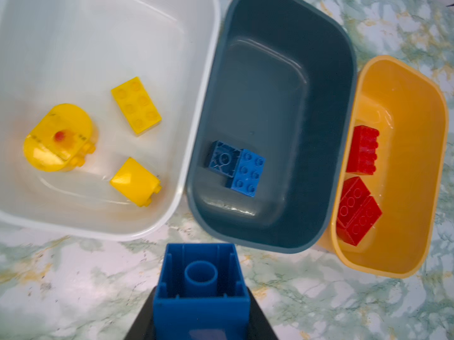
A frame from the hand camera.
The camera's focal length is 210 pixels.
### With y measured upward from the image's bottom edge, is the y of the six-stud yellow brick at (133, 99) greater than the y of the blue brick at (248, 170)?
Yes.

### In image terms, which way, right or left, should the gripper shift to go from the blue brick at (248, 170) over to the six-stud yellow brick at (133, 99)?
Left.

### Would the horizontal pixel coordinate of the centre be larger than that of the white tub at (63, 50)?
Yes.

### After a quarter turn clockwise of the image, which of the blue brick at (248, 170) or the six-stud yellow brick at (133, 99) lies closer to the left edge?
The blue brick.

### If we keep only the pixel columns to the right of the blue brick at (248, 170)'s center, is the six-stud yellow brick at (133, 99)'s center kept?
No.

